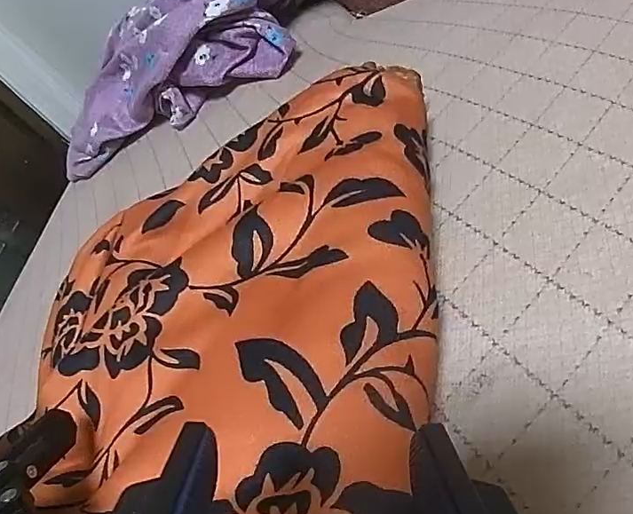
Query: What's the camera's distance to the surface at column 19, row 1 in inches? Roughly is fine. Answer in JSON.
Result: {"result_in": 40}
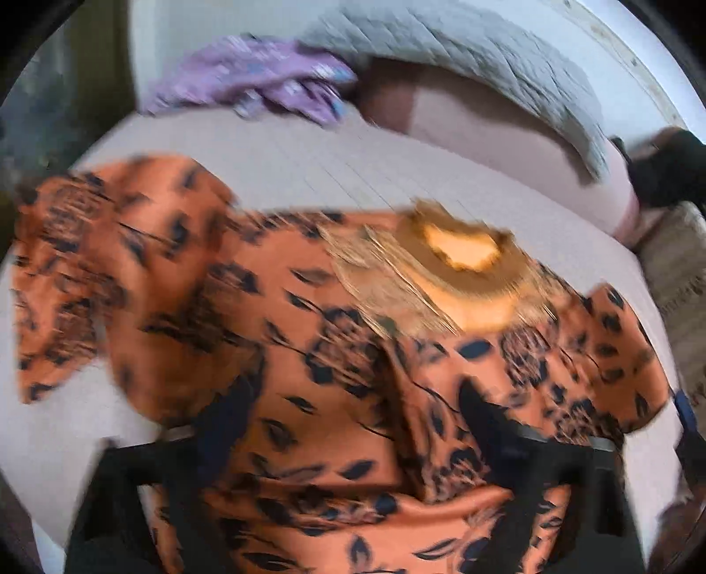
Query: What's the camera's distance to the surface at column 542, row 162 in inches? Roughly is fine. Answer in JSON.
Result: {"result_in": 16}
